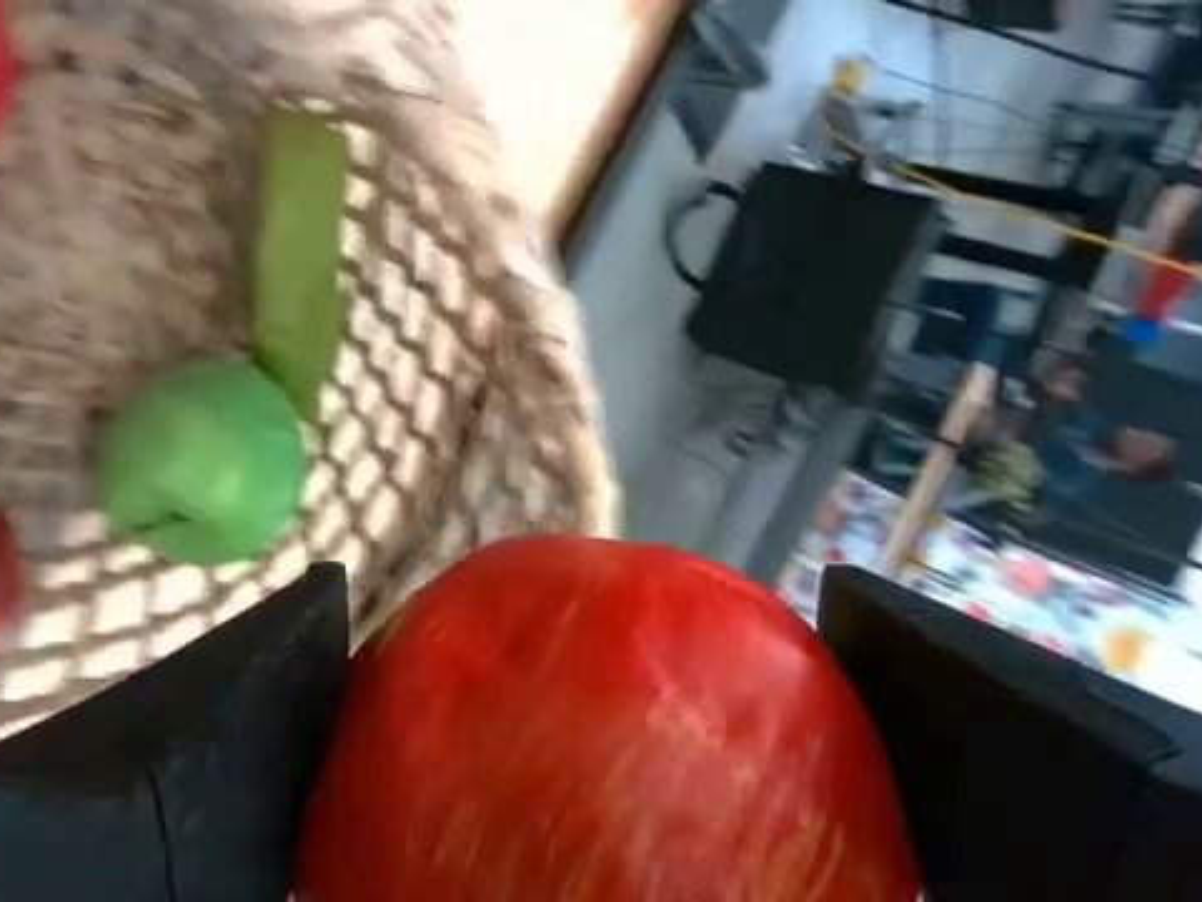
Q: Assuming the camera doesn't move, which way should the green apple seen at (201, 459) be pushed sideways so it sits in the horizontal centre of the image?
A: right
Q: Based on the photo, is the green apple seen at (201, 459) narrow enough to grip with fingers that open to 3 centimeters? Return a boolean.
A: false
